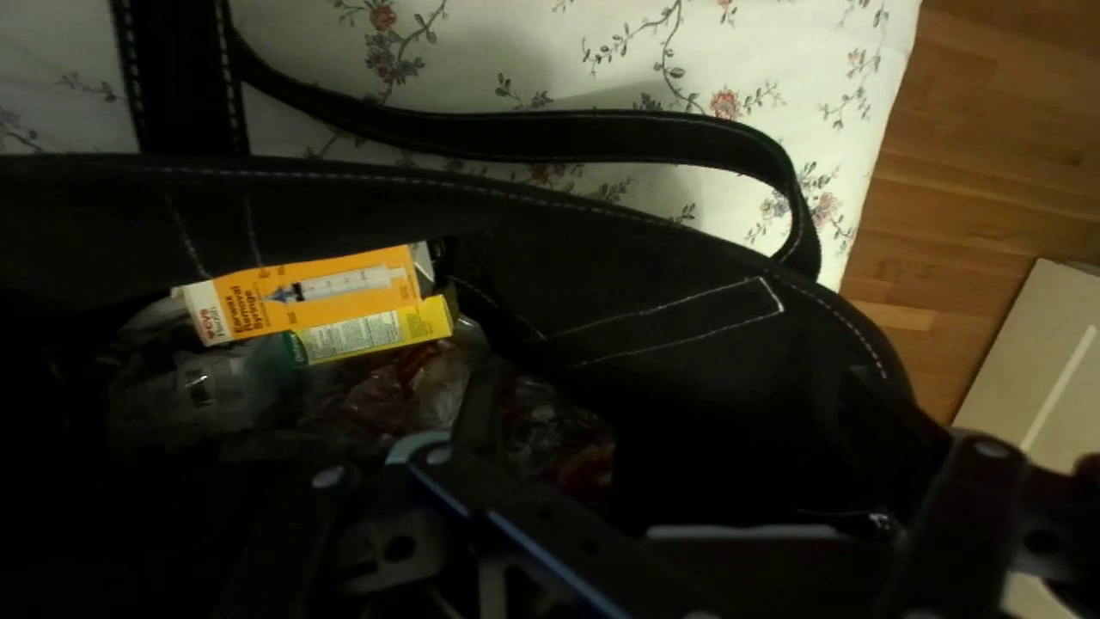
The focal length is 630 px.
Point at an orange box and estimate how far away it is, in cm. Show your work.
Location: (269, 299)
Opposite edges: (191, 314), (416, 273)
Size in the image = √((416 - 191)² + (314 - 273)²) = 229 px
Real size ≈ 13.4 cm
Depth = focal length × real size / size in the image = 630 × 13.4 / 229 = 36.9 cm
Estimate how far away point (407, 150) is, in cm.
43.4
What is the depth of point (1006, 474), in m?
0.11
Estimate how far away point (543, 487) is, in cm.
9.6
